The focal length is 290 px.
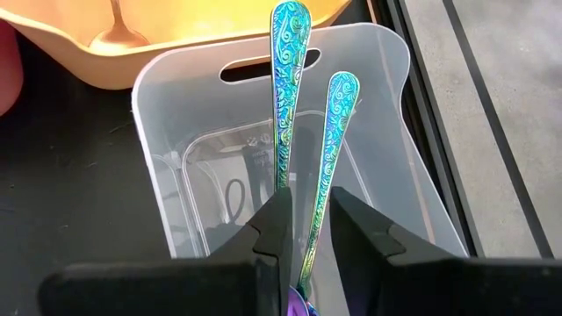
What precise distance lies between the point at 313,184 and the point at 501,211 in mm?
1428

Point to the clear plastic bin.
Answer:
(303, 168)

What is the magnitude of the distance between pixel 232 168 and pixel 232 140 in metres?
0.020

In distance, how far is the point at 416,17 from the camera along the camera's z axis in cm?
149.9

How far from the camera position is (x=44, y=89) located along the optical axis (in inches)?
7.27

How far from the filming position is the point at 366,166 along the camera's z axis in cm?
20.8

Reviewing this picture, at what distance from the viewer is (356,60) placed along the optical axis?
16.8 centimetres

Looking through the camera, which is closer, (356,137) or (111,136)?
(111,136)

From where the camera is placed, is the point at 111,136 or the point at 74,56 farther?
the point at 111,136

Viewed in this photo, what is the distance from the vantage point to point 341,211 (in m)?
0.087

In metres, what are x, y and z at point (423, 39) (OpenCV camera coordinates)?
(0.741, -0.606, 1.458)

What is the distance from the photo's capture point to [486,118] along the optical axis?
1389 millimetres

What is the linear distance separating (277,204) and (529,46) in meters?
2.235

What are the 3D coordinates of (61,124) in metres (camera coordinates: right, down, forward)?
(-0.138, -0.021, 0.180)

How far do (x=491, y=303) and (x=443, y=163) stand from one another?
20.4 centimetres

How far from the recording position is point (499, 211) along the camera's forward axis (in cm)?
124.3

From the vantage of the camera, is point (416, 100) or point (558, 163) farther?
point (558, 163)

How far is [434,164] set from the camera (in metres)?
0.217
